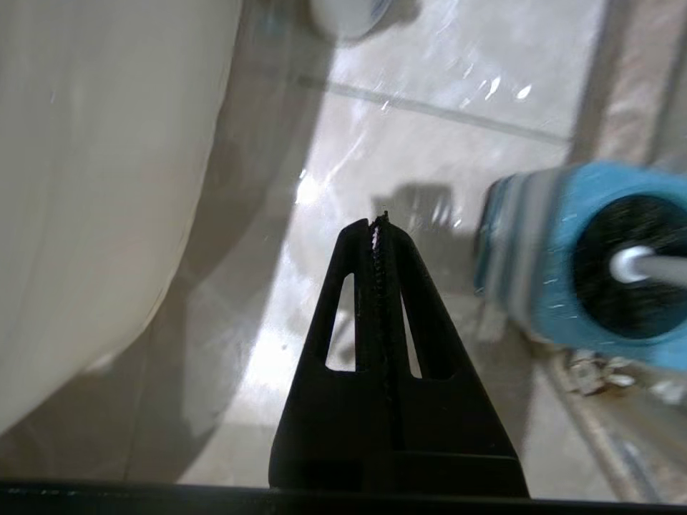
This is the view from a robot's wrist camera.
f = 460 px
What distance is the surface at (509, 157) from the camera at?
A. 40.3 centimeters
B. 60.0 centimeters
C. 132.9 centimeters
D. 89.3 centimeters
A.
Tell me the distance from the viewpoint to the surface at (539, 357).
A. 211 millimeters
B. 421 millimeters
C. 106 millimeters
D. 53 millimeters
B.
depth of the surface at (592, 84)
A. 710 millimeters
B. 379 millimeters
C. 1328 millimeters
B.
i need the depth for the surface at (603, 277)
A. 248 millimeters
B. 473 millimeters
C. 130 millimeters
A.
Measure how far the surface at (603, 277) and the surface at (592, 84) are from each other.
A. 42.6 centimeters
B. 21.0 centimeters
B.
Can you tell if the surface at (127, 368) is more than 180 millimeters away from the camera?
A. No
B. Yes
B.
